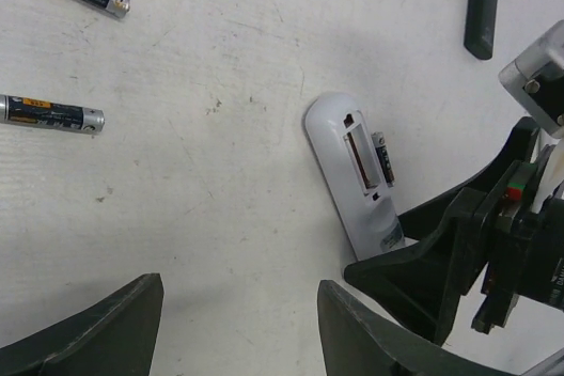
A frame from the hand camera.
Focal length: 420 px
Project the fingertip-to-black remote at (481, 20) vector onto the approach axis: how long is it?
A: 66.4 centimeters
B: 16.5 centimeters
C: 33.1 centimeters
D: 8.2 centimeters
C: 33.1 centimeters
How far laterally do the gripper fingers have to travel to be aligned with the slim battery at (11, 110)?
A: 9.0 centimeters to the right
B: 9.0 centimeters to the left
B: 9.0 centimeters to the left
In this wrist-cam shot, is the black remote at (481, 20) on the left or the right side of the fingers?
A: left
B: right
B: right
What's the approach-axis offset to the slim battery at (11, 110) from the fingertips?
A: 3.6 centimeters
B: 5.9 centimeters
B: 5.9 centimeters
